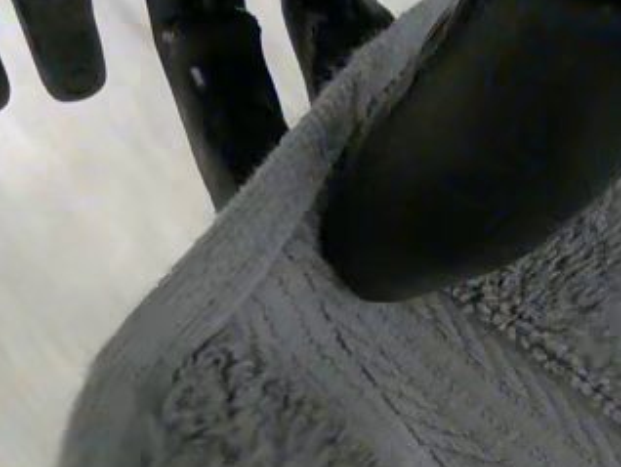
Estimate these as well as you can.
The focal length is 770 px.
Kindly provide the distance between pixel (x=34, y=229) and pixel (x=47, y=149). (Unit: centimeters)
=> Best guess: 6.9 centimetres.
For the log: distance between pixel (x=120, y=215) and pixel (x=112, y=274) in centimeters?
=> Around 4.9 centimetres, point to point.
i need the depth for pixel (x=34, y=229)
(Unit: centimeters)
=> I'd estimate 57.8 centimetres.
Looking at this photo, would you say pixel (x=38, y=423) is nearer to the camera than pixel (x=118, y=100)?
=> Yes
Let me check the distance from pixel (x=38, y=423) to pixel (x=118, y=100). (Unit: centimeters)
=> The distance is about 26.6 centimetres.
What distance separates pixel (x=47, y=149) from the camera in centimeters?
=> About 60.7 centimetres from the camera.
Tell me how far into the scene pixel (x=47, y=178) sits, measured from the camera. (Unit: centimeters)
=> I'd say 59.6 centimetres.
